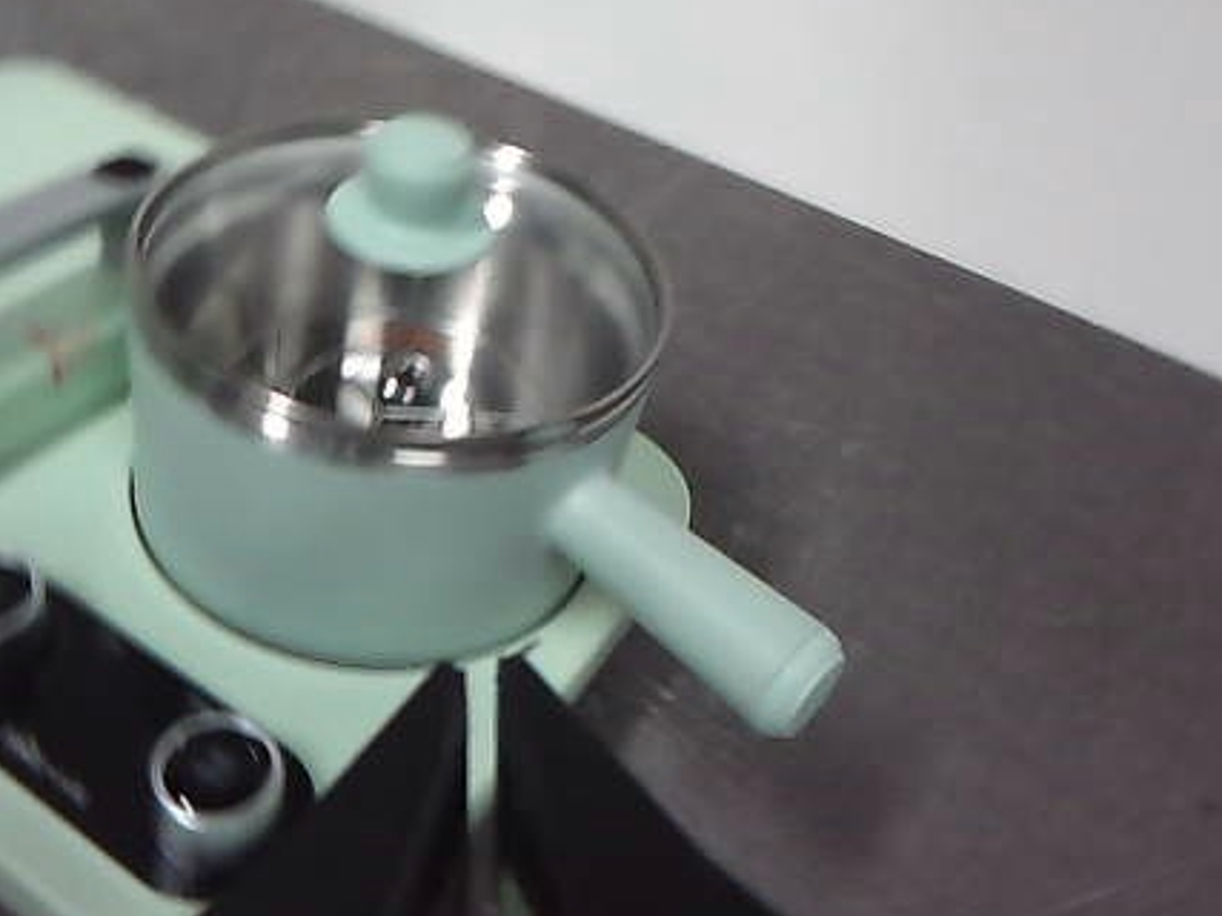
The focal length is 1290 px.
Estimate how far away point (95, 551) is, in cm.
39.5
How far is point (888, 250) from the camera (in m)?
0.73
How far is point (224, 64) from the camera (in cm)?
78.2
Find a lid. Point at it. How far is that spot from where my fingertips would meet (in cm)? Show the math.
Where the fingertips would meet: pixel (485, 703), depth: about 12.3 cm
Lid: pixel (379, 290), depth: about 37.7 cm
Forward = object depth - fingertip depth = 37.7 - 12.3 = 25.4 cm
Right of the fingertips: about -2.9 cm
Down from the fingertips: about -6.0 cm
Straight-line distance = sqrt(forward^2 + right^2 + down^2) = sqrt(25.4^2 + (-2.9)^2 + (-6.0)^2) = 26.3 cm
